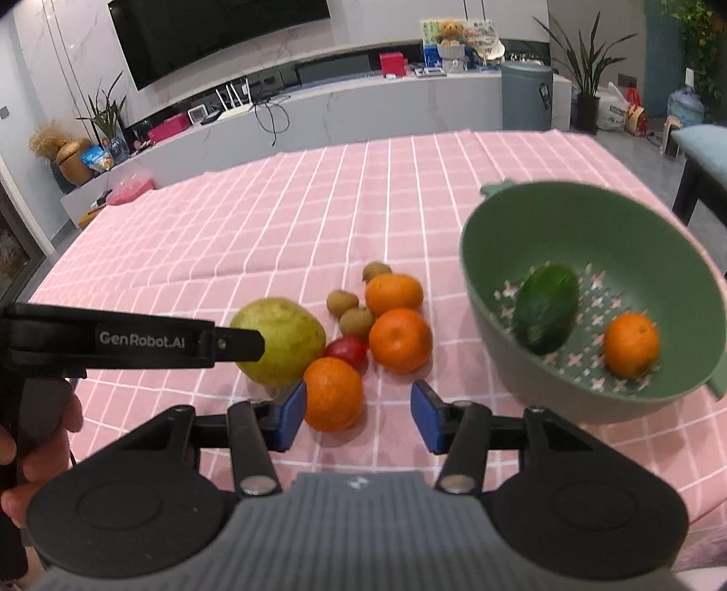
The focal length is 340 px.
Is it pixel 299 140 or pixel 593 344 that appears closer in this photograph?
pixel 593 344

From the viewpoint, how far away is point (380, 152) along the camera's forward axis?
1.658 feet

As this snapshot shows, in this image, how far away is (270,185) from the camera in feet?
1.634

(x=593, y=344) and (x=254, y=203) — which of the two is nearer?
(x=593, y=344)

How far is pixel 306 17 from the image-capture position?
1227mm

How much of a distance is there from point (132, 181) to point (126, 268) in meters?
1.811

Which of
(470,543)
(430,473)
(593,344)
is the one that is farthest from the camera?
(593,344)

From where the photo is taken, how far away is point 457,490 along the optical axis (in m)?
0.055

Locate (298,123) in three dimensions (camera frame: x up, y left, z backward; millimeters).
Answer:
(927, 309, -1526)

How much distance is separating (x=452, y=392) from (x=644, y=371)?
144 mm

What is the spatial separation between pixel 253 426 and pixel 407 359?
5.73 inches

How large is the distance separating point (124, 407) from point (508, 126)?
171.5 centimetres

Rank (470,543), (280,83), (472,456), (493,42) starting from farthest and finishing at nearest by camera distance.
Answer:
(280,83)
(493,42)
(472,456)
(470,543)

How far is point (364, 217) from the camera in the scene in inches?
14.90

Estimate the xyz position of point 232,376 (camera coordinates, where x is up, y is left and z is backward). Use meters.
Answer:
(-0.057, 0.105, -0.263)

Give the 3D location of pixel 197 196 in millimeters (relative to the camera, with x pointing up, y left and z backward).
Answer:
(201, 295, -546)

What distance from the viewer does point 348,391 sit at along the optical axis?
0.200 meters

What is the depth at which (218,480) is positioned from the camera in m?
0.202

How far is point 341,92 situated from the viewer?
1.403 metres

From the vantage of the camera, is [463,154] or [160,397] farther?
[463,154]

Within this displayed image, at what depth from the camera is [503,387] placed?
0.696 feet

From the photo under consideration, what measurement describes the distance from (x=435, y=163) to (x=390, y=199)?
0.374ft

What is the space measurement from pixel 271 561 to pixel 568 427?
76 mm
